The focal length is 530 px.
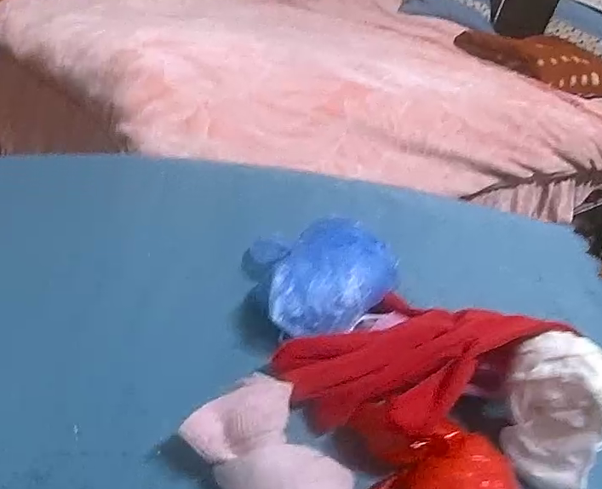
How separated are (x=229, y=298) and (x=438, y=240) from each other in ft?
0.603

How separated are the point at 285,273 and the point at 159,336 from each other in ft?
0.238

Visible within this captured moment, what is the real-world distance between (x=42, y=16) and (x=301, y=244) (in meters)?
1.137

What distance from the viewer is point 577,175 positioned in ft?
3.613

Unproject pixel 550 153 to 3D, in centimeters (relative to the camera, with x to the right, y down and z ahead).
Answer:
(50.1, -20.2, 96.2)

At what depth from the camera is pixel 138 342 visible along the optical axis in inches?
9.90

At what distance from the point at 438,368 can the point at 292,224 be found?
0.190 meters

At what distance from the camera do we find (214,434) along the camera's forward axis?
173mm

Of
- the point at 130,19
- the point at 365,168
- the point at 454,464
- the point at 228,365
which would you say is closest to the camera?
the point at 454,464

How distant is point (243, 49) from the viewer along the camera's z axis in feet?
2.243

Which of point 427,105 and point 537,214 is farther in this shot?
point 537,214

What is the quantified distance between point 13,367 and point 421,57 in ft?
3.720

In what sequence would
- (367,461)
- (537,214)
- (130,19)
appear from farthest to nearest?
(537,214) → (130,19) → (367,461)

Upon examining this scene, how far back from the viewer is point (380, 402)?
0.211m

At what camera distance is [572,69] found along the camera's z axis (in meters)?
1.471

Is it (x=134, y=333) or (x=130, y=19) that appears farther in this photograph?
(x=130, y=19)

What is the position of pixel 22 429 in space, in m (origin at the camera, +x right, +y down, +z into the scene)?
(-0.120, 0.076, 0.191)

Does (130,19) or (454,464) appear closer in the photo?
(454,464)

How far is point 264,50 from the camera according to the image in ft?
2.291

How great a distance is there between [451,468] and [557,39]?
2030 mm

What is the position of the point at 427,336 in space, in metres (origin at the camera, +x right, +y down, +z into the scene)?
(0.058, 0.040, 0.230)

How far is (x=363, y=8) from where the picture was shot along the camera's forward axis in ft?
7.142

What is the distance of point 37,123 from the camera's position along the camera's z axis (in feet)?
3.083
